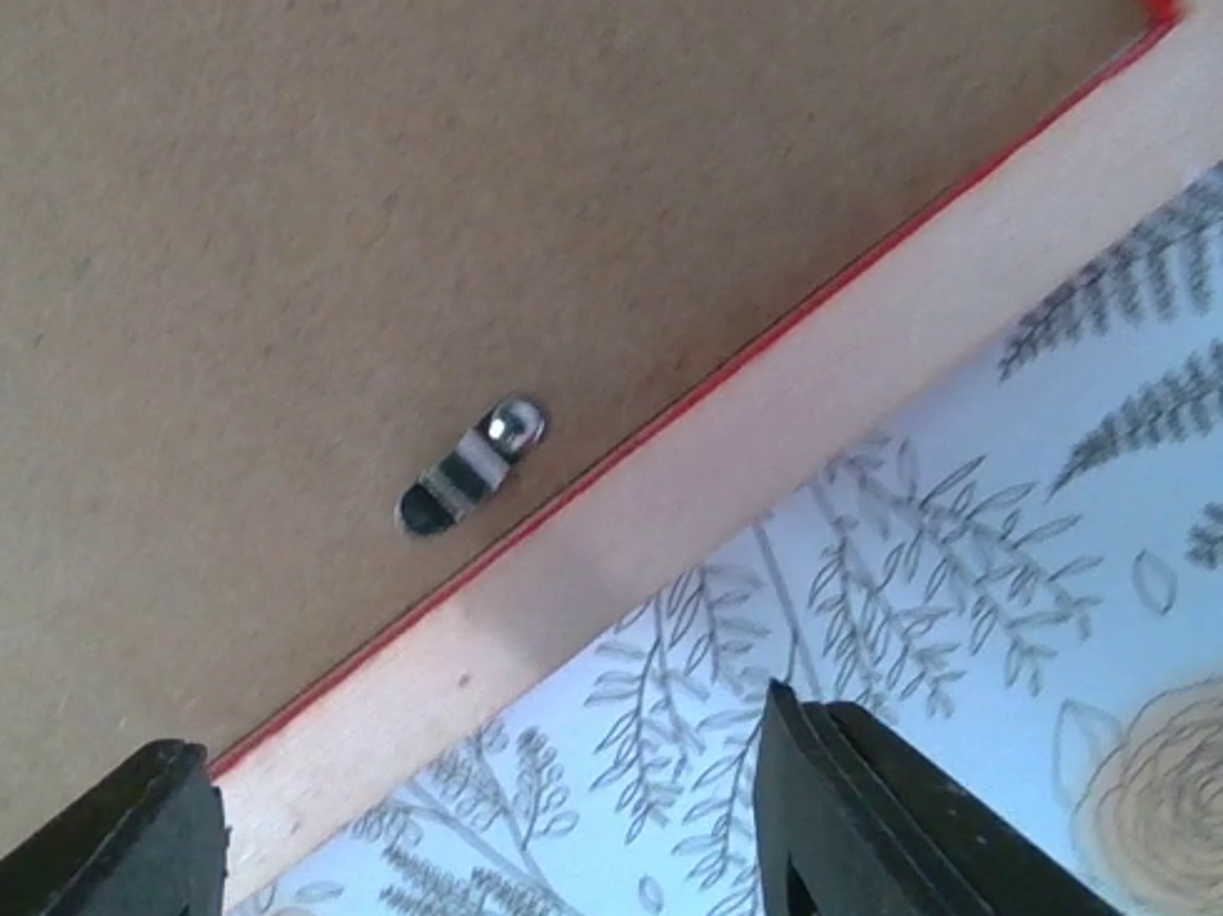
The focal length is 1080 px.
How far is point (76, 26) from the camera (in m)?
0.137
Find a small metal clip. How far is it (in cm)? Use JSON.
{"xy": [462, 480], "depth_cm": 13.9}
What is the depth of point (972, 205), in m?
0.126
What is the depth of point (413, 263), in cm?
13.8
